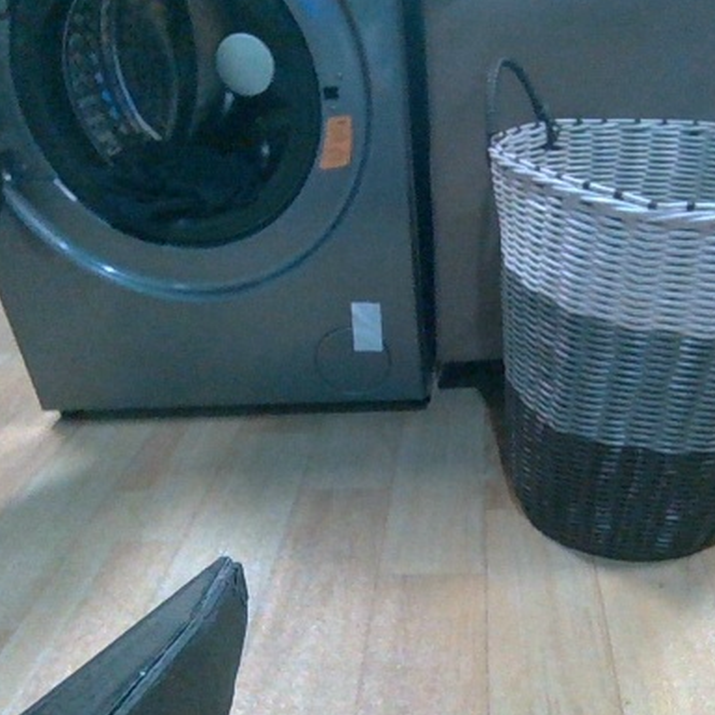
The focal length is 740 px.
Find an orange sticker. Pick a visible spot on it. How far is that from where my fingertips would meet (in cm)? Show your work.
Where the fingertips would meet: at (529, 572), depth ~ 10.0 cm
Orange sticker: at (341, 134), depth ~ 91.2 cm
Ahead = object depth - fingertip depth = 91.2 - 10.0 = 81.2 cm
Right of the fingertips ~ -16.8 cm
Down from the fingertips ~ -35.7 cm
Total distance = sqrt(ahead**2 + right**2 + down**2) = sqrt(81.2**2 + (-16.8)**2 + (-35.7)**2) = 90.3 cm
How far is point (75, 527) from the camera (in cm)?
90.1
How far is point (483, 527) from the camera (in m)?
0.888
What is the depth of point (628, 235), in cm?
66.3
